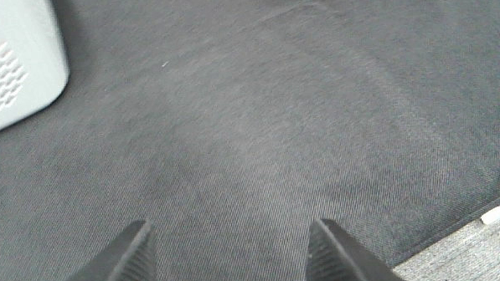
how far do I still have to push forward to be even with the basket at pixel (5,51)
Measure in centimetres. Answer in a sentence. It's 24.6 cm.
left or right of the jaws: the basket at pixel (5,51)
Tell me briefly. Left.
